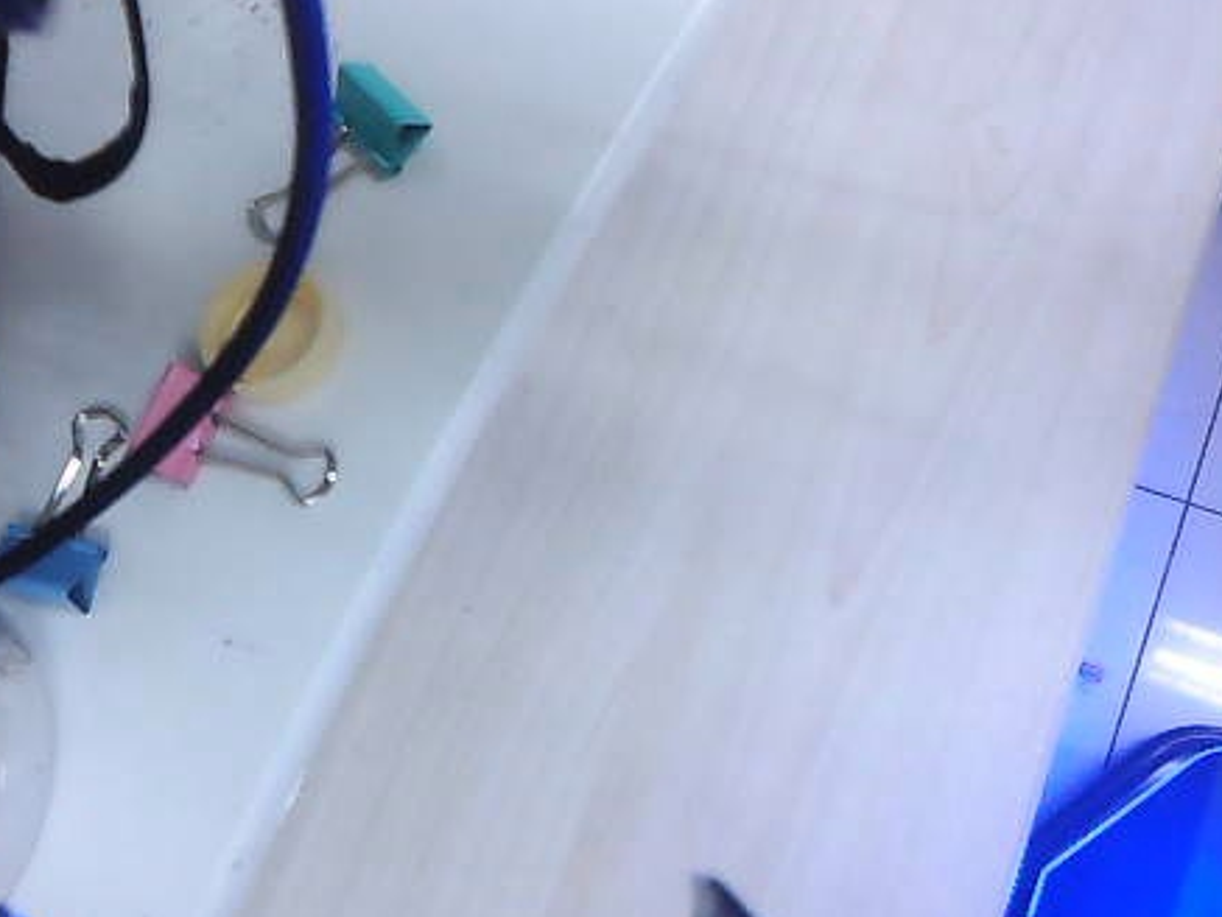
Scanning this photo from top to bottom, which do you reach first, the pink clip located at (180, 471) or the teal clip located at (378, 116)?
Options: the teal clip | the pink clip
the teal clip

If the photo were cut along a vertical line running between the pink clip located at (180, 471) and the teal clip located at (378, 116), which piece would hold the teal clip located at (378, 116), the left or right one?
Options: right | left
right

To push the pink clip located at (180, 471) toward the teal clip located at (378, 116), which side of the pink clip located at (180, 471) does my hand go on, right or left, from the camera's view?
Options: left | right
left

